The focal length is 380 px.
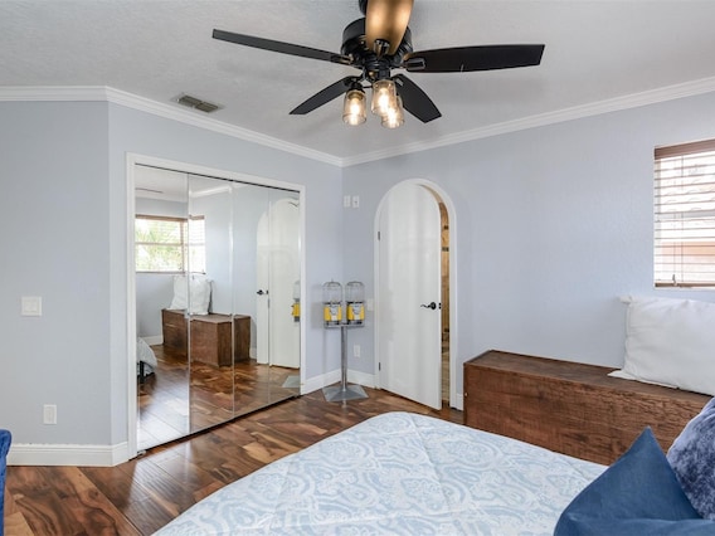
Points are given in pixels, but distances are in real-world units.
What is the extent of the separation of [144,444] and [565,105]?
3.83m

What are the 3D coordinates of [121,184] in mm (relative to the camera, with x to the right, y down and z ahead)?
(-1572, -558, 2559)

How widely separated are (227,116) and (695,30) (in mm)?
2858

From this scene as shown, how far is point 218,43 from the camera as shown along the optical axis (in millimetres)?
1972

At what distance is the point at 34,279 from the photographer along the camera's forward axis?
98.4 inches

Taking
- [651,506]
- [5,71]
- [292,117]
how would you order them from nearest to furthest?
[651,506] < [5,71] < [292,117]

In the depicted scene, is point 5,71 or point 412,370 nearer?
point 5,71

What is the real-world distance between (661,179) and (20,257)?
429 centimetres

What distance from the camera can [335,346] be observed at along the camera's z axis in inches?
164

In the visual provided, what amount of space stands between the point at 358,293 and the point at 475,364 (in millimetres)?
1624

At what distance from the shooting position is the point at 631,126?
103 inches

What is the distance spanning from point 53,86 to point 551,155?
11.4ft

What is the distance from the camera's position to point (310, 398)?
3724 millimetres

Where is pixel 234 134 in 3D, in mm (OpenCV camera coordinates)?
(-1021, -1116, 3193)

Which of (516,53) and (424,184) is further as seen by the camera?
(424,184)

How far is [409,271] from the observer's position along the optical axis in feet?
11.9

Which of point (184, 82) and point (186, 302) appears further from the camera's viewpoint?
point (186, 302)

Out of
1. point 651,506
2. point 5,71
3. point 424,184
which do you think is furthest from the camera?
point 424,184

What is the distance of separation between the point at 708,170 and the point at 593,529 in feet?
9.08

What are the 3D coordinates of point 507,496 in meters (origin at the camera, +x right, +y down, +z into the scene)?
(0.43, 0.66, 1.10)

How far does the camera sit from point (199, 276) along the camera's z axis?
117 inches

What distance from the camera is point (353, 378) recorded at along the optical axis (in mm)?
4137

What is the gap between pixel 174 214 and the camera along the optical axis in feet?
9.24
